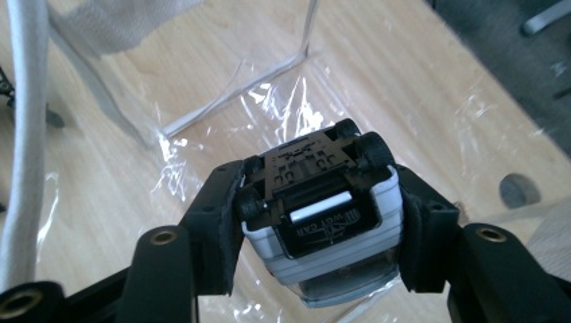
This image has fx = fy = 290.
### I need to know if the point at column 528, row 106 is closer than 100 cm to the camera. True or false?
false

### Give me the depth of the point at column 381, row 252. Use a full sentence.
The distance between the lens and the point at column 381, row 252 is 8.2 cm.

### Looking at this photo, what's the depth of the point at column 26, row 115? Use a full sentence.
Seen from the camera, the point at column 26, row 115 lies at a depth of 8.2 cm.

